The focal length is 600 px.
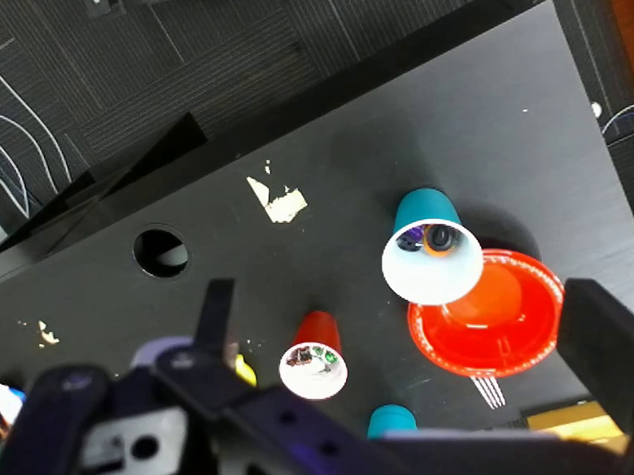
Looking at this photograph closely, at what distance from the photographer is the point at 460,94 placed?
64.2 centimetres

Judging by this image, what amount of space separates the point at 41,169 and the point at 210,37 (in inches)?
23.55

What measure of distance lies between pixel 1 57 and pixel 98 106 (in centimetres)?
25.6

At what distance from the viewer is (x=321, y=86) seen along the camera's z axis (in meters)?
0.742

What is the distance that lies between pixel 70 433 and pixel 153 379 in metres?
0.021

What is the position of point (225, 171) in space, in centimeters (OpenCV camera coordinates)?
(-10.9, -7.9, 70.0)

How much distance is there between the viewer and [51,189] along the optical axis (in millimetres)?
1594

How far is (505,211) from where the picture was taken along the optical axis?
27.52 inches

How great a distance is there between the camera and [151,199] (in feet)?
2.436

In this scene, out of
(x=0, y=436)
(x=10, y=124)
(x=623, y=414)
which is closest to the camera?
(x=623, y=414)

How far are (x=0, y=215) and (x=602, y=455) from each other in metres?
1.800

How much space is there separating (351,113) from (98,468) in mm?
585

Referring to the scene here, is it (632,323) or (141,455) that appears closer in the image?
(141,455)

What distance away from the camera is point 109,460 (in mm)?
110

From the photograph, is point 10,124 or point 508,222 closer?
point 508,222

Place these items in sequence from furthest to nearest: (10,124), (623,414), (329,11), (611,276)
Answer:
(10,124) > (329,11) > (611,276) > (623,414)

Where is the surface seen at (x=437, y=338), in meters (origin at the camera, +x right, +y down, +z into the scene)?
(0.149, 0.126, 0.753)

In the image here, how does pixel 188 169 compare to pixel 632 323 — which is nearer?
pixel 632 323

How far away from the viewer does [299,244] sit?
2.432ft

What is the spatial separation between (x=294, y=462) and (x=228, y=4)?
4.600 feet

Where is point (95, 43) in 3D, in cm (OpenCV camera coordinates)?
(-53.4, -46.8, 141.0)

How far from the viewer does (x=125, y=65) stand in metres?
1.433

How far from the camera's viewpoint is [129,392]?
0.112 meters
